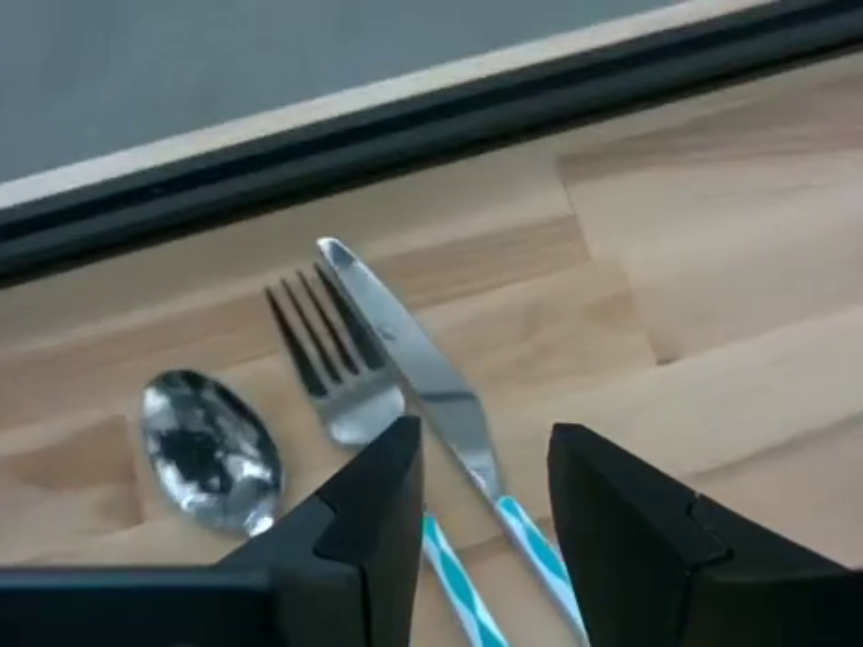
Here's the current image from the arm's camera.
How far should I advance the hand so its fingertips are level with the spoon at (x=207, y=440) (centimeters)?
7.5 centimeters
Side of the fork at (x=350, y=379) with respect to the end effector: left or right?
left
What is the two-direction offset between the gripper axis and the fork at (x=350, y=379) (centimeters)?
left: 3.9 centimeters; down: 2.9 centimeters
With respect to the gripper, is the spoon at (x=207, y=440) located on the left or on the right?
left
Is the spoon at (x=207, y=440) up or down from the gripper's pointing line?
down
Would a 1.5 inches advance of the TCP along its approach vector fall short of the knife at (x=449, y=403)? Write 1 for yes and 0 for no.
1
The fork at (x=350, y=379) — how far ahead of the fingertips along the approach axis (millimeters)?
93 millimeters
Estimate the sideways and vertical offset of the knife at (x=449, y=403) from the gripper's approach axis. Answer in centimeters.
left: 0.4 centimeters; down: 3.6 centimeters
